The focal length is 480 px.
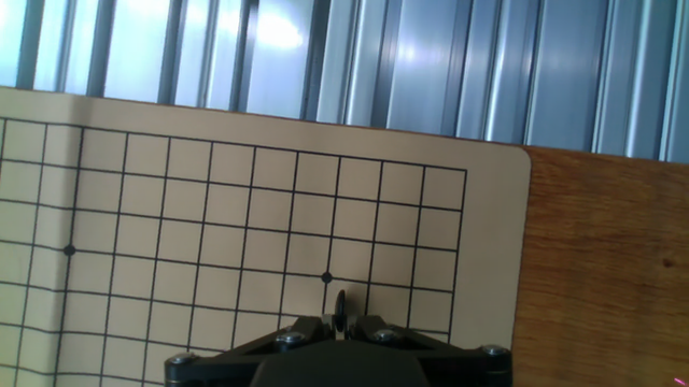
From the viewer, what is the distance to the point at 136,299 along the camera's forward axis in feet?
0.887

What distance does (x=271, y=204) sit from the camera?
271 millimetres

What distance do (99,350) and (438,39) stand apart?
25.8 centimetres

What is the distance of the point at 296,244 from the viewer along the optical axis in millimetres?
271

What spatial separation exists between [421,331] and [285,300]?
0.078 meters

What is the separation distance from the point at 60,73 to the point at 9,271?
0.114 meters

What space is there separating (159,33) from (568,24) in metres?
0.233

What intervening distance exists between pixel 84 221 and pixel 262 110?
0.380ft

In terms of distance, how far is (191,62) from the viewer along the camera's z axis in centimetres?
27.7

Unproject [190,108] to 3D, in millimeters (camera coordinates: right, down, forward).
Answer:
(-88, -45, 273)

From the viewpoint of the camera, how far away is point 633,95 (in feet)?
0.916

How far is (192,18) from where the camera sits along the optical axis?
0.278 m

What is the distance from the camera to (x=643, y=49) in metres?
0.279

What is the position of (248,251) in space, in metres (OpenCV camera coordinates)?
(-0.055, 0.035, 0.271)

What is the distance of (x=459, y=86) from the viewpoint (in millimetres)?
279

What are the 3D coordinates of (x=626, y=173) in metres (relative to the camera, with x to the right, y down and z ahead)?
(0.157, -0.009, 0.276)

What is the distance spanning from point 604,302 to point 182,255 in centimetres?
23.8

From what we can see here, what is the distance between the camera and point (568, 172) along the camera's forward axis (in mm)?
276
